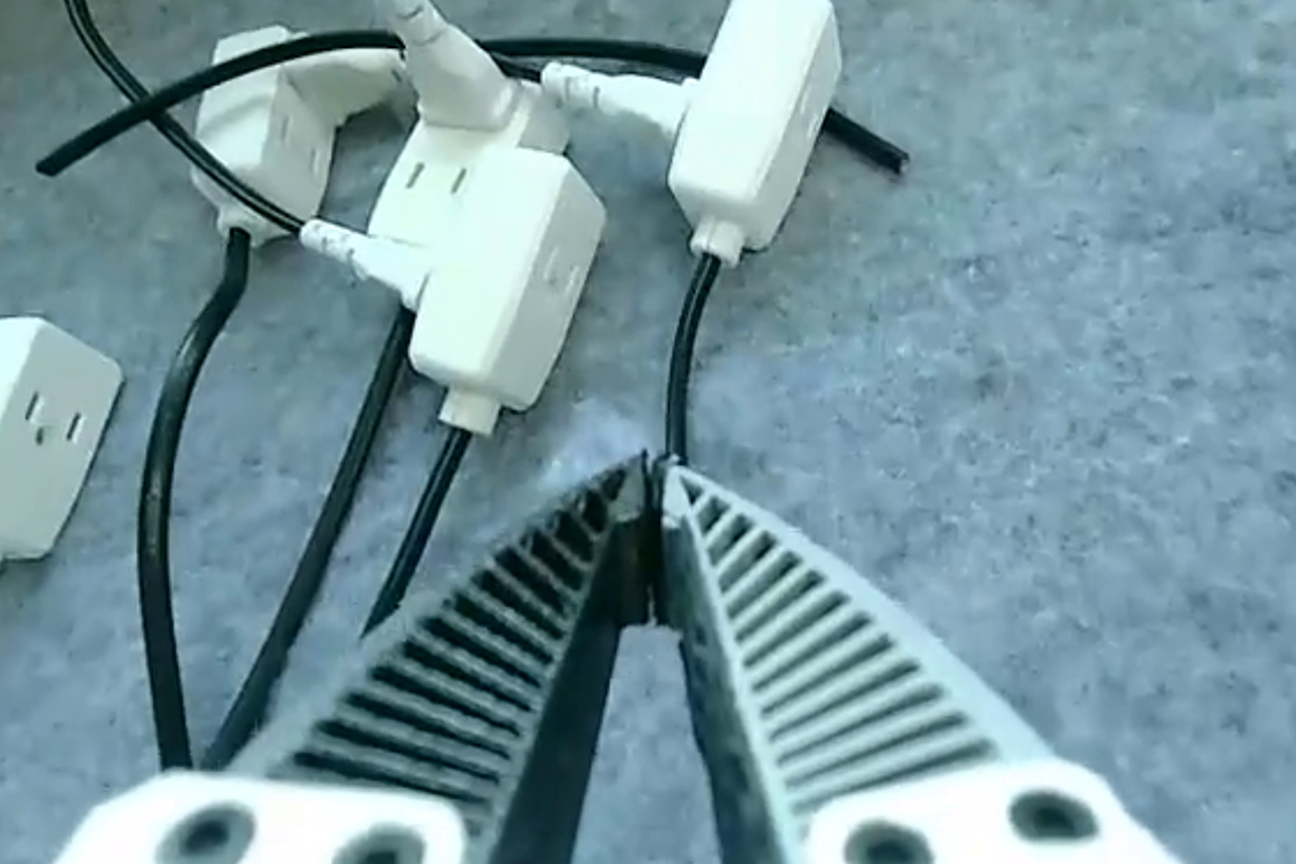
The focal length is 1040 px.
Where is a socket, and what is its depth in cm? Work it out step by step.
Position in the image: (24, 429)
Edges: (41, 318), (41, 557)
Span in the image = 557 - 318 = 239 px
True span ~ 5.1 cm
Distance = focal length * true span / span in the image = 1040 * 5.1 / 239 = 22.2 cm
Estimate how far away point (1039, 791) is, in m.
0.076
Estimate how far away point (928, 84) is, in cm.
23.0
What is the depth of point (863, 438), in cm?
19.0
